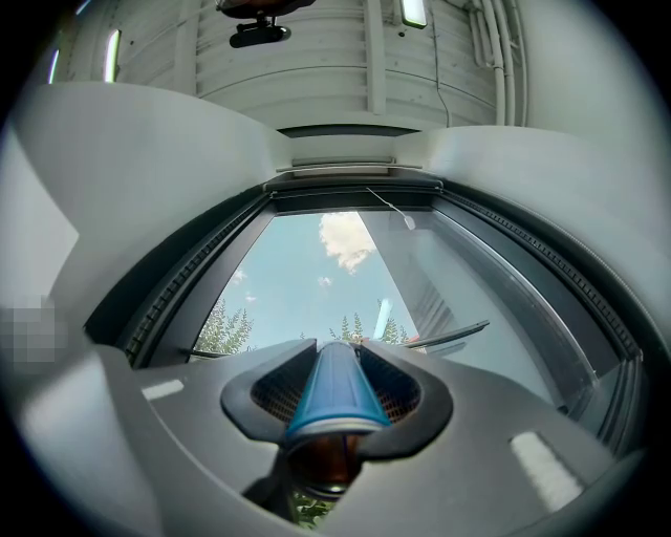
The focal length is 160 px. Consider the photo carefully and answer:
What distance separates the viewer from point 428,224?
53.1 centimetres

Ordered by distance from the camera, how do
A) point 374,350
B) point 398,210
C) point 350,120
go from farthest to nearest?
point 350,120 → point 398,210 → point 374,350

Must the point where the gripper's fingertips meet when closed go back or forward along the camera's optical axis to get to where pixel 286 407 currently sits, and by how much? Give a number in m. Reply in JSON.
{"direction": "back", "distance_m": 0.037}

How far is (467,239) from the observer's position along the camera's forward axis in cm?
42.8

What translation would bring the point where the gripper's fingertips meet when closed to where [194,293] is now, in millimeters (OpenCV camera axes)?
(-200, -11, 73)

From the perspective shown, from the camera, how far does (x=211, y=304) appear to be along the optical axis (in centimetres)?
21.2

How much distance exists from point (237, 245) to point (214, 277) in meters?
0.10

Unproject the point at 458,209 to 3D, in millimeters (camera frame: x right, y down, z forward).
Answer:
(403, -183, 444)

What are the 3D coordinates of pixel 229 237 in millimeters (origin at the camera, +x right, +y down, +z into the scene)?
(-218, -52, 276)

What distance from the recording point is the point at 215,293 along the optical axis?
8.93 inches

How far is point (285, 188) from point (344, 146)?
0.81 meters

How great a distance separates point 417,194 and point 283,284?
56.3 cm

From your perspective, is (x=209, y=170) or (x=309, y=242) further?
(x=309, y=242)

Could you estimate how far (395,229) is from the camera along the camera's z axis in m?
0.50

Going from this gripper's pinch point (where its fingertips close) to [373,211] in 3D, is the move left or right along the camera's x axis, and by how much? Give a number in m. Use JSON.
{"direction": "right", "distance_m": 0.143}

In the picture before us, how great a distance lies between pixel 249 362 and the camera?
65 mm

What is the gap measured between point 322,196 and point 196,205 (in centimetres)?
38.2

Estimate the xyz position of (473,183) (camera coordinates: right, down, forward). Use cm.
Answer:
(47.9, -28.7, 42.7)

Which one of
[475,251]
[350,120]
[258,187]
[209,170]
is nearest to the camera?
[209,170]

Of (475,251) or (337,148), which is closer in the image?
(475,251)

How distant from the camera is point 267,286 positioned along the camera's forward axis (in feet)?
0.99

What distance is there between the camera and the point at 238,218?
0.32m

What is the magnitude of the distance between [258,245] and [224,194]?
156 millimetres

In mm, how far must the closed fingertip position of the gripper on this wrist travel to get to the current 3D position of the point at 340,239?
357

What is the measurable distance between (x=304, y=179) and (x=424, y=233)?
449 millimetres

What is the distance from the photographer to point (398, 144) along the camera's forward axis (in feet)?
3.03

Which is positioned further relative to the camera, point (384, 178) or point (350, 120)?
point (350, 120)
